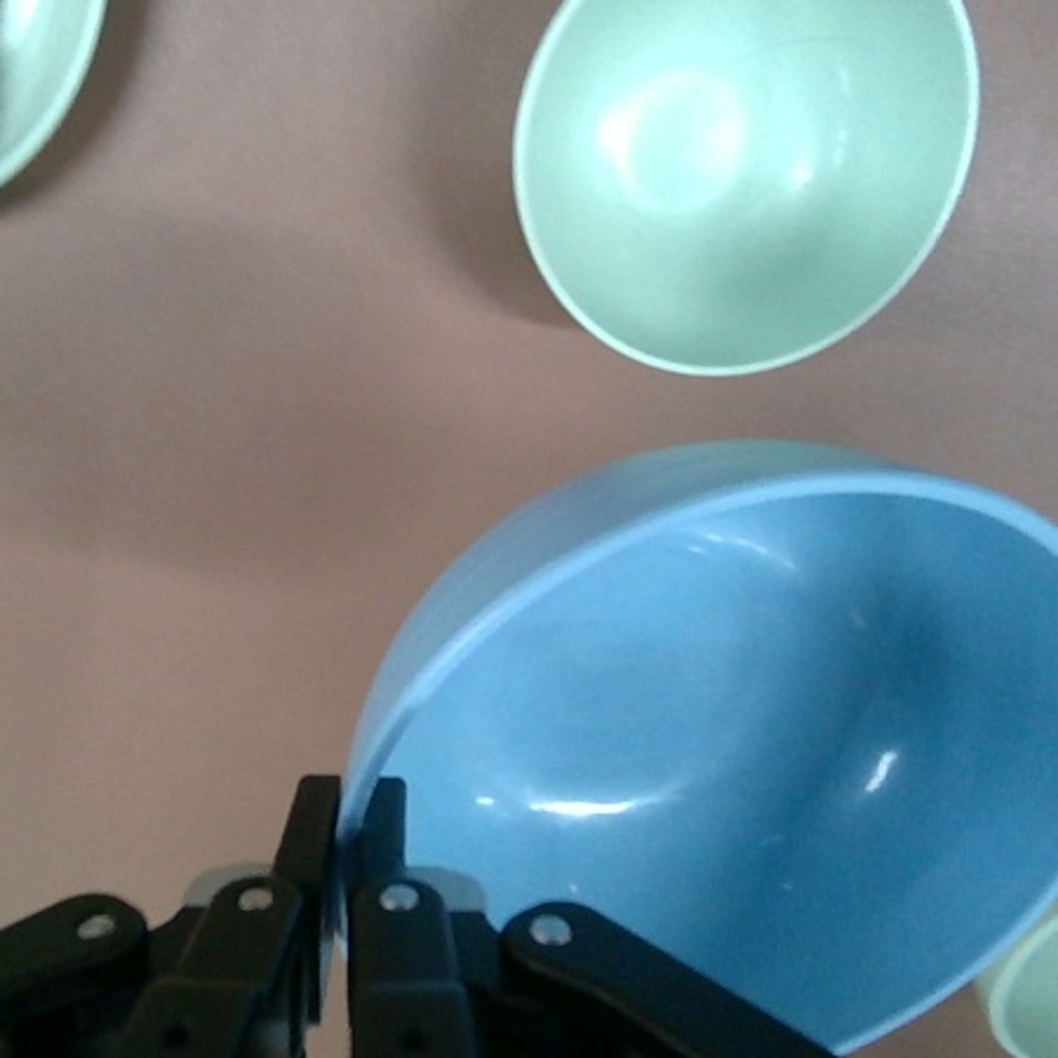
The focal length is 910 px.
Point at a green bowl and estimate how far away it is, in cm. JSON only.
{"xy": [746, 125], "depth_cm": 30.5}
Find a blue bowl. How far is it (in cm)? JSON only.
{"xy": [788, 706], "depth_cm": 19.0}
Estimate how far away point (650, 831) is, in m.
0.199
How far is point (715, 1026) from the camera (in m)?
0.093
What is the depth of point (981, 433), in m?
0.362
